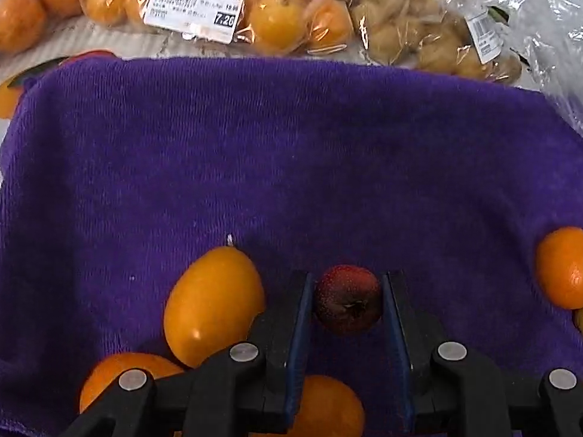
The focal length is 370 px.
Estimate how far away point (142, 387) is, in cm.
6.1
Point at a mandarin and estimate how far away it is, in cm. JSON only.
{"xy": [570, 267], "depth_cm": 14.5}
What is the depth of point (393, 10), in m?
0.201
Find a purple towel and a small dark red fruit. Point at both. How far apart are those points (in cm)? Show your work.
Purple towel: pixel (292, 156), depth ~ 16.0 cm
Small dark red fruit: pixel (349, 300), depth ~ 11.1 cm
Gap across the image ~ 5.4 cm
Depth gap = 16.0 - 11.1 = 4.9 cm
Straight-line distance = sqrt(gap across the image**2 + depth gap**2) = sqrt(5.4**2 + 4.9**2) = 7.3 cm
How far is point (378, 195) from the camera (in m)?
0.164
